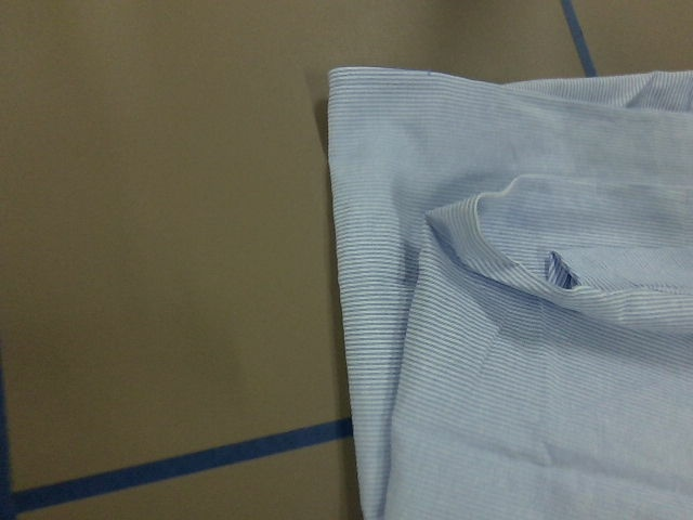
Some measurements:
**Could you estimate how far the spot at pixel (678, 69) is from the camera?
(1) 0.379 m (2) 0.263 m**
1

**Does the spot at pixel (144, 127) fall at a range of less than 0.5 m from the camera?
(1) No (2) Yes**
2

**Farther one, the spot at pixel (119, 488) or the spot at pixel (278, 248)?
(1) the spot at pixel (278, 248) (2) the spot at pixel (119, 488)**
1

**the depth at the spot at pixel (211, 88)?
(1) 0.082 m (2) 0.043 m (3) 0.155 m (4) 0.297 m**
4

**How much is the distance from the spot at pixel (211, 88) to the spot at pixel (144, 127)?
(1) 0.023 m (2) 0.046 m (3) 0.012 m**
2

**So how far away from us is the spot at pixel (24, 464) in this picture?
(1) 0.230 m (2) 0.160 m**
1

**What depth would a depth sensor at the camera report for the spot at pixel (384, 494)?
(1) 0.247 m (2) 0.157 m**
1

